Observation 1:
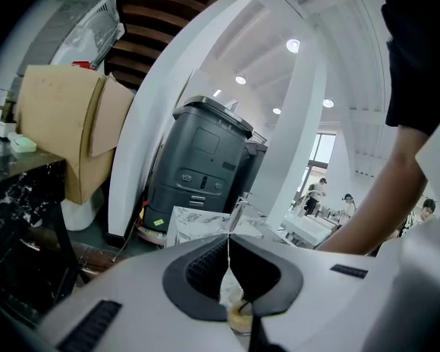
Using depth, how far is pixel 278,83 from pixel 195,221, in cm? I get 592.4 centimetres.
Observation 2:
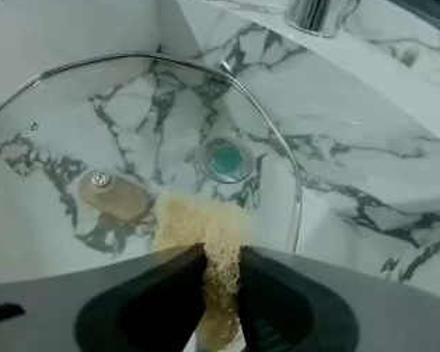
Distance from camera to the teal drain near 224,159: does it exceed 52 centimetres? Nope
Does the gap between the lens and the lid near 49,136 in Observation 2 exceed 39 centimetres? Nope
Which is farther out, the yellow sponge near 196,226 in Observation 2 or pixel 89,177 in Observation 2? Looks like pixel 89,177 in Observation 2.
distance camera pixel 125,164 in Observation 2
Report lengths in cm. 21.2 centimetres from the camera.
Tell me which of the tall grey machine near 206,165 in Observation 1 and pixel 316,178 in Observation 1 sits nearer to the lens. The tall grey machine near 206,165 in Observation 1 is closer.
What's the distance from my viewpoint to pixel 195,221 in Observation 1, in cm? 40.7 centimetres or so.
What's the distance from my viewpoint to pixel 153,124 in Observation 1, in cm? Roughly 63.5 centimetres.
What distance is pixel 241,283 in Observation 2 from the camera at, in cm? Maybe 10.5 centimetres.
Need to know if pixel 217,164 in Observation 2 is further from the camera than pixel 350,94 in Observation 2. Yep
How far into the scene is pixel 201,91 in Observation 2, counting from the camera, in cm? Looks like 26.6 centimetres.
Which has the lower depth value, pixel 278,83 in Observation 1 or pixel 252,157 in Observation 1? It looks like pixel 252,157 in Observation 1 is nearer.
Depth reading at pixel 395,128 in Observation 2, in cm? 11.1 centimetres, roughly.
